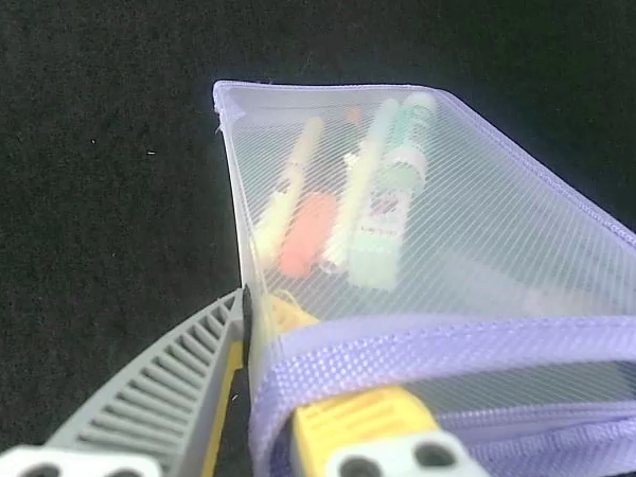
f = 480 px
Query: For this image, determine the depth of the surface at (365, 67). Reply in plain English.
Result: 33.0 cm, roughly.
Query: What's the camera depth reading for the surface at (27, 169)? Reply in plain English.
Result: Roughly 27.9 cm.
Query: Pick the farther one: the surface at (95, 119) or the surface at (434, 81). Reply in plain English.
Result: the surface at (434, 81)
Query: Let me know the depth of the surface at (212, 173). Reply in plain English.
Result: Roughly 30.0 cm from the viewpoint.
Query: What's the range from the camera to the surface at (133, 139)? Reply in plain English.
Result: It's about 29.3 cm away.
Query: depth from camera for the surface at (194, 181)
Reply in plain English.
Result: Looks like 29.8 cm.
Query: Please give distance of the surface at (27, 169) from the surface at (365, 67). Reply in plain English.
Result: Close to 22.3 cm.
